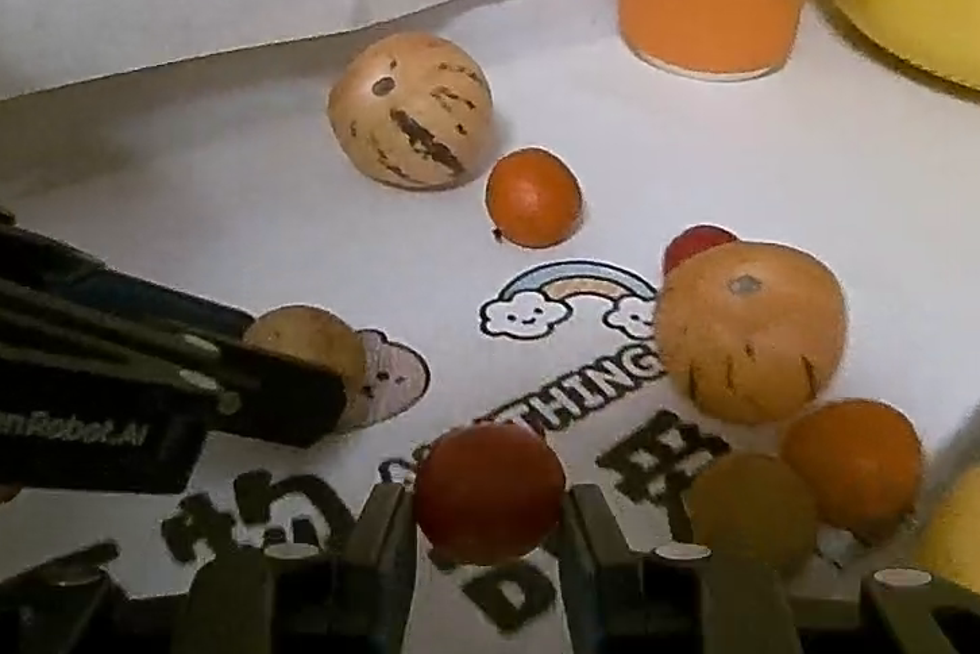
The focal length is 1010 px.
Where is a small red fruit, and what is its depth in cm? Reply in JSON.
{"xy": [486, 481], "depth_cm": 14.2}
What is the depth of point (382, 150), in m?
0.305
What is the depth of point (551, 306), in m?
0.282
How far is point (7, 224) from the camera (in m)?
0.196
